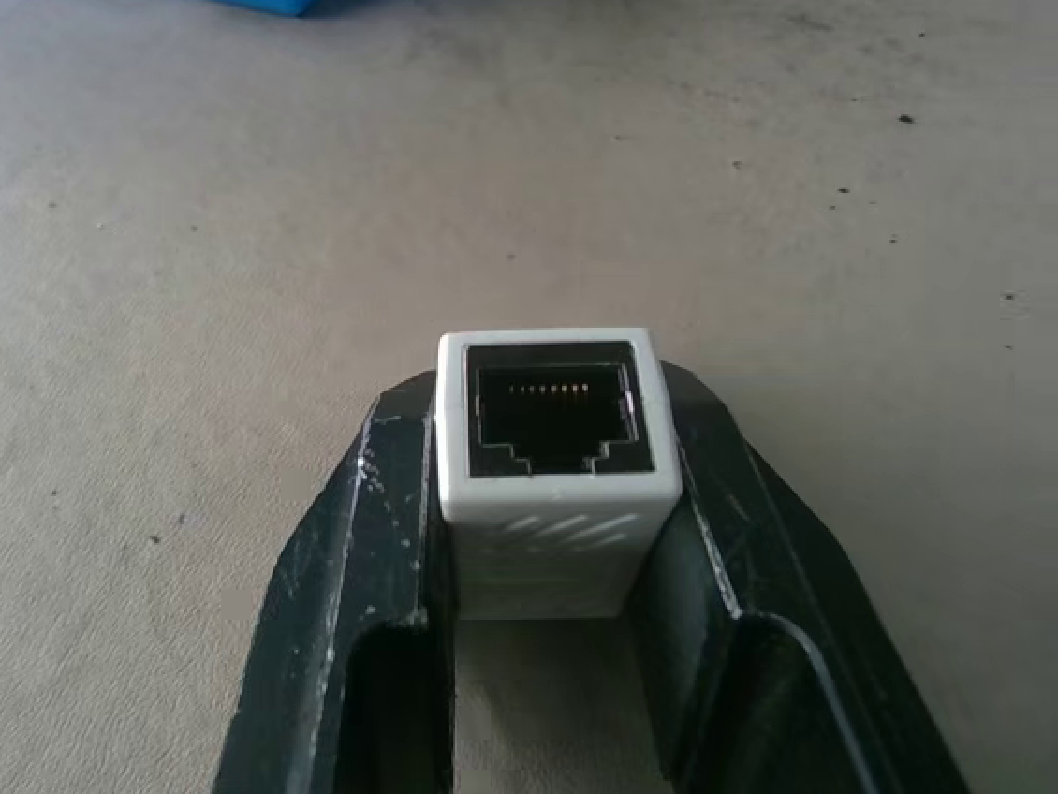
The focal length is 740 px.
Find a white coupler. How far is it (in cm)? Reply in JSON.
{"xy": [560, 514], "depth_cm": 6.5}
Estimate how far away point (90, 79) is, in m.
0.15
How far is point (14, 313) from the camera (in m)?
0.11
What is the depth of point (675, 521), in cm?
6.6
